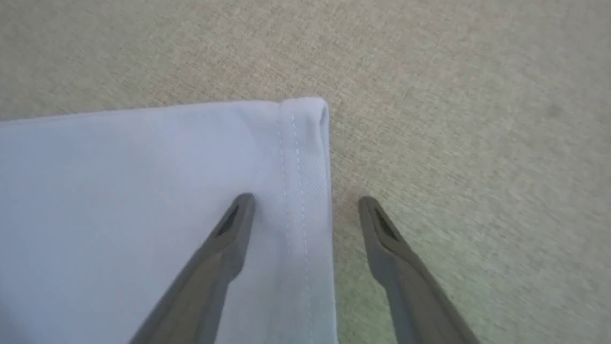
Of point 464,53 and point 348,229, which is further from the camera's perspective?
point 464,53

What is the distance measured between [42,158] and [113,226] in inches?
1.78

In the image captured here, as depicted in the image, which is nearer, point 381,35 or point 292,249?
point 292,249

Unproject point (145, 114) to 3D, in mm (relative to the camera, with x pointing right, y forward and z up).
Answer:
(-68, 110, 24)

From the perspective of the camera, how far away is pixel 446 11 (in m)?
0.128

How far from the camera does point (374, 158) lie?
11.0cm

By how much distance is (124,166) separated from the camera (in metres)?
0.106

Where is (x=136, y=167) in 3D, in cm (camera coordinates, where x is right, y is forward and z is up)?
(-6.9, 10.6, 0.2)

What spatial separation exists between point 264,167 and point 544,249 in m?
0.117

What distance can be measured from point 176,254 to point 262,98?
0.073 meters

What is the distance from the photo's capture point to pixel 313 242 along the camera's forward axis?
0.335 ft

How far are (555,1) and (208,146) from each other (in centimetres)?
18.3

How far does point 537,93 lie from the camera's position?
0.121m

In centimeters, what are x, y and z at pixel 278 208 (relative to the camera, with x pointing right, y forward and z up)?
(-1.0, 10.4, -1.4)

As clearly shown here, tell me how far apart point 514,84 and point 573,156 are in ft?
0.133

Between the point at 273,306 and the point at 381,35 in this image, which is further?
the point at 381,35

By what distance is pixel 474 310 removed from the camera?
10.0 centimetres

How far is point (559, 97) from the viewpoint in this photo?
12.1 cm

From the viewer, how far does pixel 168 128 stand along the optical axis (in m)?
0.108

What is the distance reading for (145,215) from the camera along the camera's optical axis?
10.4 centimetres

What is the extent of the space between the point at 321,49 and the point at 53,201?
13.2cm
